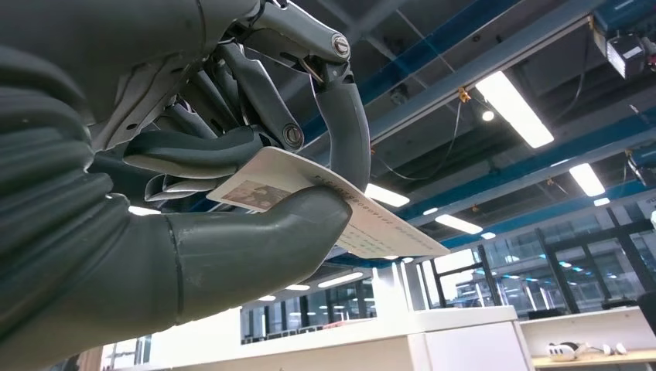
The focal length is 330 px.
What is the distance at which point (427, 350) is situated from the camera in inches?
10.04
